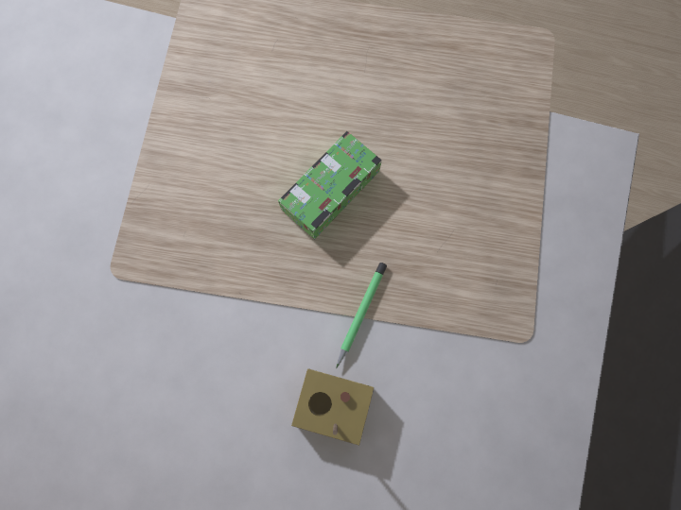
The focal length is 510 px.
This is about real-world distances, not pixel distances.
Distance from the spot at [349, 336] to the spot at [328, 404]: 7.6 centimeters
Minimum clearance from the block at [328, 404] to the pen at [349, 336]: 0.8 centimeters
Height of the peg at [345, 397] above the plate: 0.7 centimeters
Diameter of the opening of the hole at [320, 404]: 2.4 centimeters
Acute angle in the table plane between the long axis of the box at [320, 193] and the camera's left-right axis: 48°
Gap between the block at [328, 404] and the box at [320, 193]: 14.8 centimeters
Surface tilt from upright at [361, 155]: 90°
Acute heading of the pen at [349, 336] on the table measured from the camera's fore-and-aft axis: 24°
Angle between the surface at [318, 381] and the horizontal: 0°
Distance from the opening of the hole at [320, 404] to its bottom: 2.5 centimeters
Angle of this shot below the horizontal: 77°
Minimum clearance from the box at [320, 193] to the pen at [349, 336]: 7.5 centimeters
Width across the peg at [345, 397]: 1.0 centimeters
